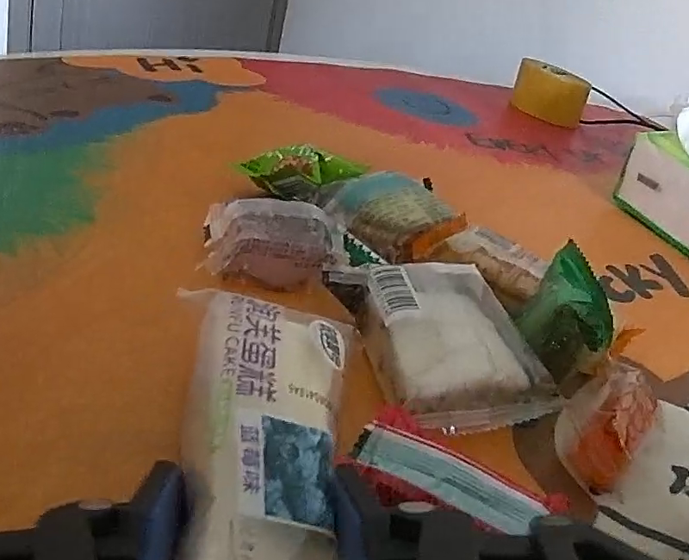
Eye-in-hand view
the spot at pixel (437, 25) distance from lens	53.6 inches
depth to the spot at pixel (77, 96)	15.7 inches
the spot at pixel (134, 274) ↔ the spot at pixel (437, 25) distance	50.8 inches
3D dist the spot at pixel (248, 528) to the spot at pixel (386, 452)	1.8 inches
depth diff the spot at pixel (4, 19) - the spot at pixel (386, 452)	54.9 inches
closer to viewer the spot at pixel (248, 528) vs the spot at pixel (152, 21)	The spot at pixel (248, 528)
